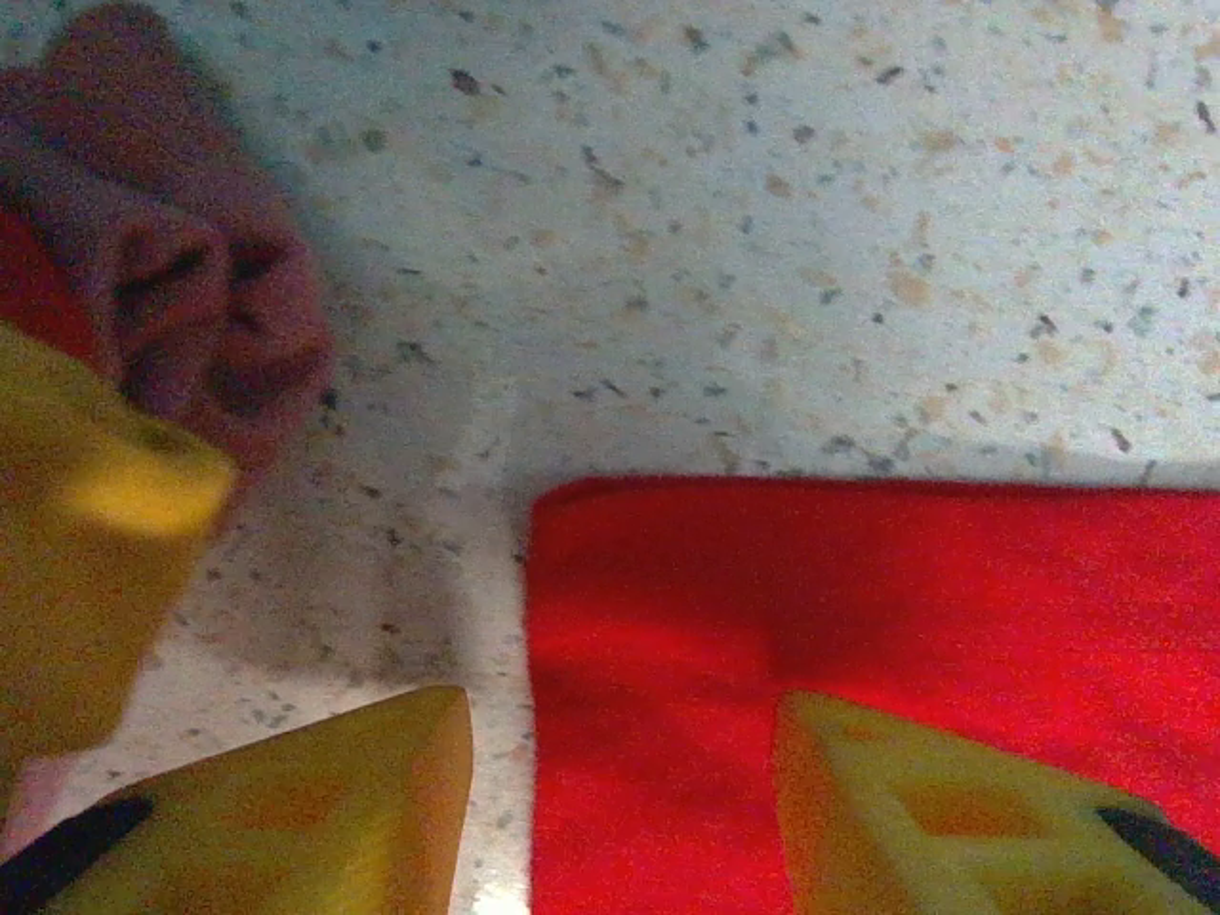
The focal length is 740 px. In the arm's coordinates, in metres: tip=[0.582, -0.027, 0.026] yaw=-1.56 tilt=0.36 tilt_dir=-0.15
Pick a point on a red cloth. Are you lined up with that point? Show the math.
Red cloth: pixel (1026, 620)
Spot straight below the gripper: (617, 703)
Error right in the picture ~ 0.055 m
Error up in the picture ~ 0.011 m
Picture right, in the arm's axes = (cos(yaw), sin(yaw)) = (cos(-1.56), sin(-1.56)) = (0.011, -1.000)
Picture up, in the arm's axes = (-sin(yaw), cos(yaw)) = (1.000, 0.011)
Move = error right * picture right + error up * picture up = 0.055 * (0.011, -1.000) + 0.011 * (1.000, 0.011) = (0.012, -0.055) m
Goal = tip + move = (0.582, -0.027) + (0.012, -0.055) = (0.594, -0.082) m
Distance to move = sqrt(0.012**2 + (-0.055)**2) = 0.056 m
Lined up (within 0.02 m)? 0.056 >= 0.02, so no
